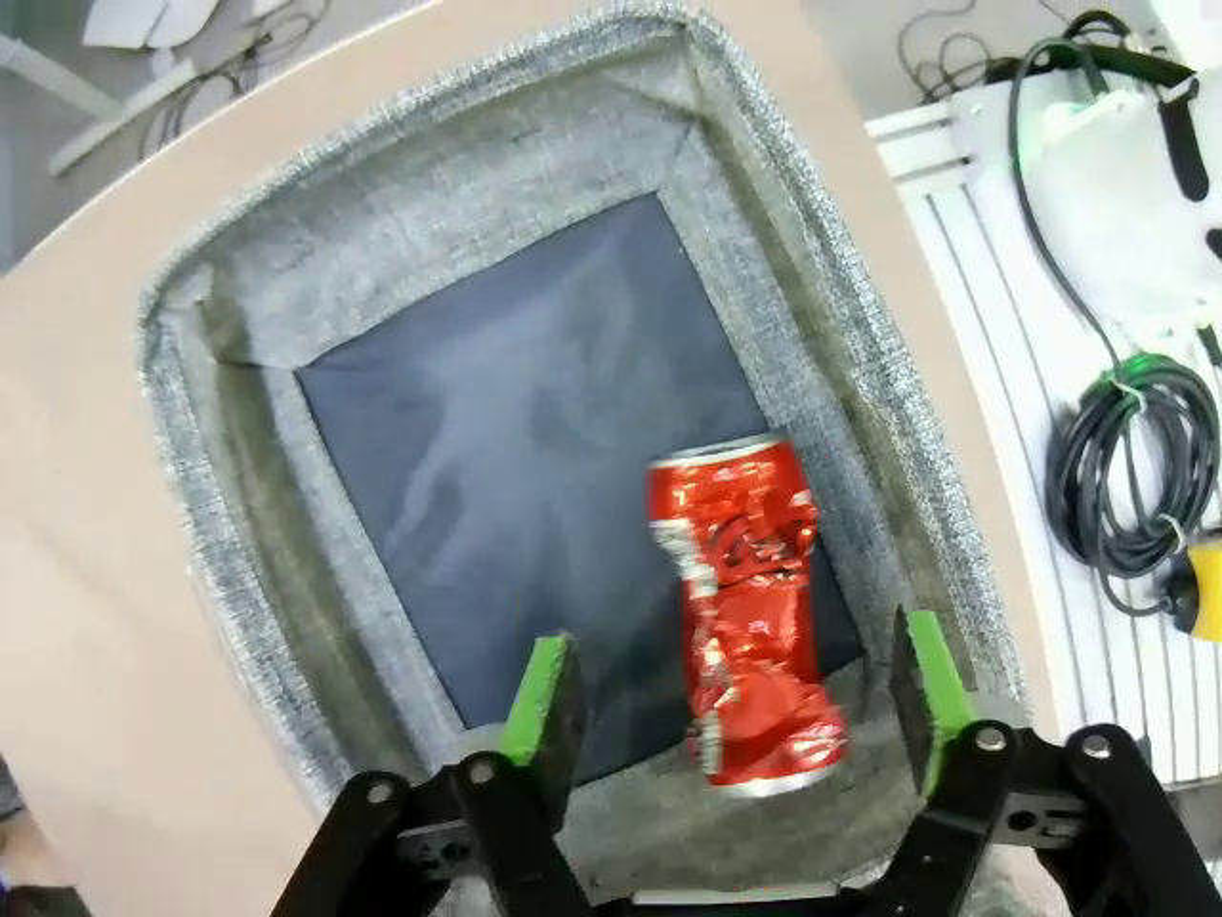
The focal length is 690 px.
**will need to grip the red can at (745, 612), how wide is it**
Something like 0.044 m.

